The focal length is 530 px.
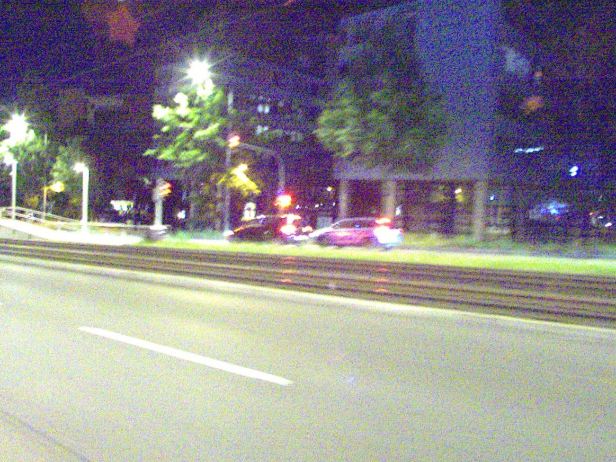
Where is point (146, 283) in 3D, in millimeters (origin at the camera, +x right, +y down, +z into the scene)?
(-3111, 983, 10024)

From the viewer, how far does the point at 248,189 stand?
3888cm

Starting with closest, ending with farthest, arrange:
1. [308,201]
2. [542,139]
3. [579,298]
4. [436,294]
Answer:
[579,298] → [436,294] → [542,139] → [308,201]

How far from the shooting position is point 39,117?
56754mm

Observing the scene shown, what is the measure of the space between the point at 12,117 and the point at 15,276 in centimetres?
5349

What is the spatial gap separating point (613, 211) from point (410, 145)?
28.5m

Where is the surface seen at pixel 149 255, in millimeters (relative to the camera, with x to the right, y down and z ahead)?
(-5569, 845, 18144)

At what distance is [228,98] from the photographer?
38.5 m

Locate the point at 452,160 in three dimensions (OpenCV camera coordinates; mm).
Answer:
(10839, -5204, 40917)

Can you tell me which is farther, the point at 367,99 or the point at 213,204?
the point at 213,204

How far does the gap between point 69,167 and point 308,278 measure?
56.1 m

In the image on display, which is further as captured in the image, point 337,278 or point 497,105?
point 497,105

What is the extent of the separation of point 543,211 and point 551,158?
4.86 meters

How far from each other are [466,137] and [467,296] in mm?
33086

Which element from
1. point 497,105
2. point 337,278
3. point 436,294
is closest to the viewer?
point 436,294

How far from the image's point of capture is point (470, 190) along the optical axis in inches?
1846

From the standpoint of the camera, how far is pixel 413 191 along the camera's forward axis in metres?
50.2

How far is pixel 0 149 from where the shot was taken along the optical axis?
5417 centimetres

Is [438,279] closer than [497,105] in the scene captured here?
Yes

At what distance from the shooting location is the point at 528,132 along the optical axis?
45.2m

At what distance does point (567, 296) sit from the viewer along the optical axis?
936 centimetres

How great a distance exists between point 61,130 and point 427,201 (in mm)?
41848

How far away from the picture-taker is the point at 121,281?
10.3m
